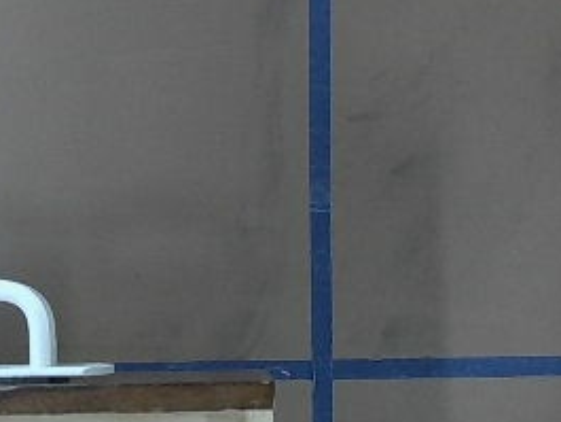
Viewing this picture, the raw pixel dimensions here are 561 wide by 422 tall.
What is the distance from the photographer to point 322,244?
0.475 metres

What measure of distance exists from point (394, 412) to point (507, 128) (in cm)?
14.7

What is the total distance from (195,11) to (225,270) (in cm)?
12.3

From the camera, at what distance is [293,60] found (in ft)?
1.550

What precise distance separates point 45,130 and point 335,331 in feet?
0.558

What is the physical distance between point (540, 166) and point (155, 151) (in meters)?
0.184

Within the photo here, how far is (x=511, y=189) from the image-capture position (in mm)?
478

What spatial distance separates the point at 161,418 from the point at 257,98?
0.659ft

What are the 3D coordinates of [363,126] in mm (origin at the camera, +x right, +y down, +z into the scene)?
(39, -40, 475)

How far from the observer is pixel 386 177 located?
47.6cm

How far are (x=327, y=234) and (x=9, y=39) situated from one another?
0.177 metres

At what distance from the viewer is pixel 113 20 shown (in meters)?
0.469

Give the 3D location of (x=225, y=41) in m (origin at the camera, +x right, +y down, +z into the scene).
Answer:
(-0.026, -0.079, 0.471)

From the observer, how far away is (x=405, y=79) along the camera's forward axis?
1.557ft

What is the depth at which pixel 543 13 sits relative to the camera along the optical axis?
0.476 m

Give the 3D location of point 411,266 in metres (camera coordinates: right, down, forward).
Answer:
(0.063, 0.027, 0.477)

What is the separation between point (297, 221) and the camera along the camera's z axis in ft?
1.557

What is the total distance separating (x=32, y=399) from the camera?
30.0cm
